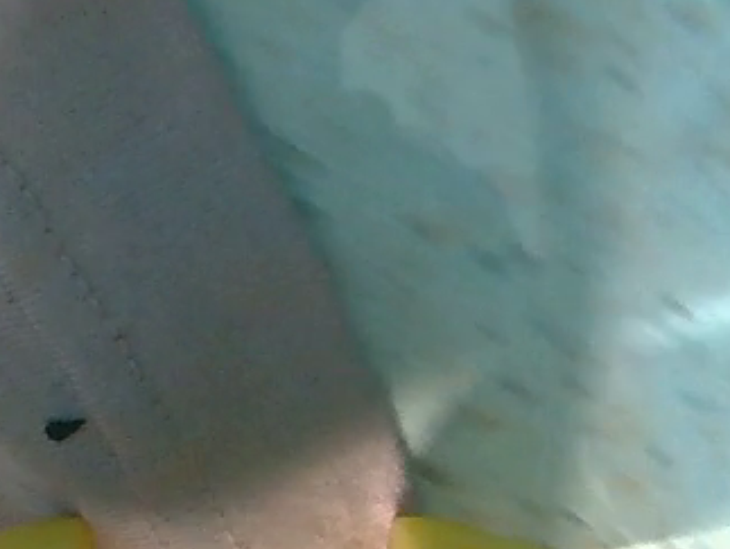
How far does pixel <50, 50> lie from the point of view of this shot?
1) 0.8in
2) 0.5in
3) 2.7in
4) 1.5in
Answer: 3
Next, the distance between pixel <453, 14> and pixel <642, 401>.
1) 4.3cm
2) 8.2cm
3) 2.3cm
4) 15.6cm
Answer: 1
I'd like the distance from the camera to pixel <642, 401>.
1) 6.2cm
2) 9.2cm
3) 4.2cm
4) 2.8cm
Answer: 2
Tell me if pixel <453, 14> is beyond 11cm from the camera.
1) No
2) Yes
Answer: 1
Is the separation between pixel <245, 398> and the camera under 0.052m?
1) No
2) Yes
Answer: 1
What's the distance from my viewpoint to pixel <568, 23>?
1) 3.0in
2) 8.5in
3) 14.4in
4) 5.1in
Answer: 1
